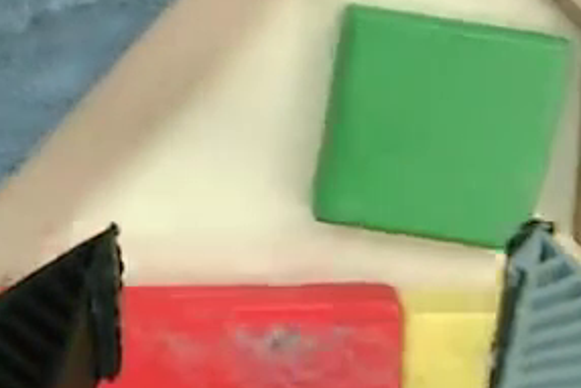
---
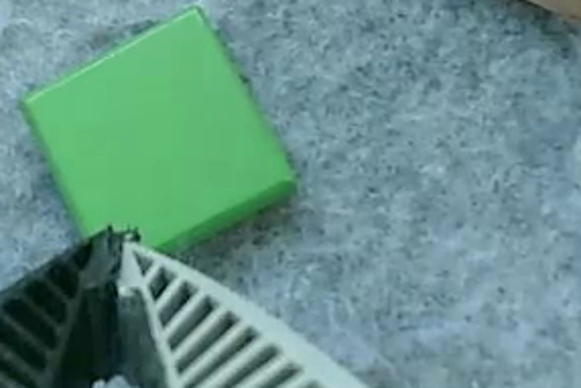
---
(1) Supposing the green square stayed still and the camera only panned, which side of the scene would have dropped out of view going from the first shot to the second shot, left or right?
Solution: Left.
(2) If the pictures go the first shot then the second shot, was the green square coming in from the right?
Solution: Yes.
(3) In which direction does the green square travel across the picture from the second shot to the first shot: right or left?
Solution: Right.
